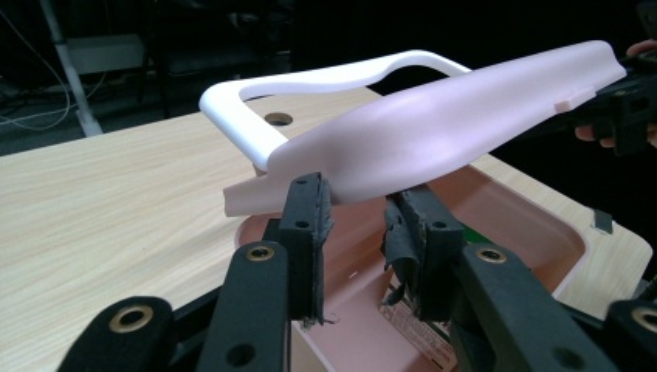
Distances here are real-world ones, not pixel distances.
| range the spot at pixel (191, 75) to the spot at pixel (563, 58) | 1278mm |
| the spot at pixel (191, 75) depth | 1237mm |
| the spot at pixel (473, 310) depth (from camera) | 69mm |
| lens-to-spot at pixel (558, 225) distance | 258mm |
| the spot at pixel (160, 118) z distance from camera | 1635mm |
